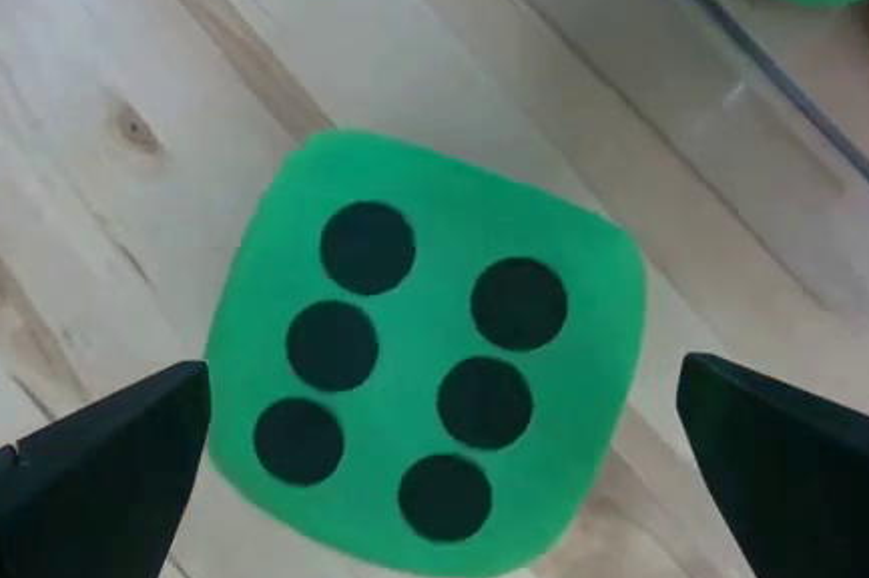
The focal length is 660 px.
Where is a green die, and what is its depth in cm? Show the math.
Position in the image: (422, 354)
Opposite edges: (224, 293), (612, 431)
Span in pixels = √((612 − 224)² + (431 − 293)²) = 412 px
Real span ≈ 7.6 cm
Depth = focal length × real span ÷ span in pixels = 660 × 7.6 ÷ 412 = 12.2 cm
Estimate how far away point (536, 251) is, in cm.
11.6
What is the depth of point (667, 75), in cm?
19.0
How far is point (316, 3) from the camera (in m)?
0.20
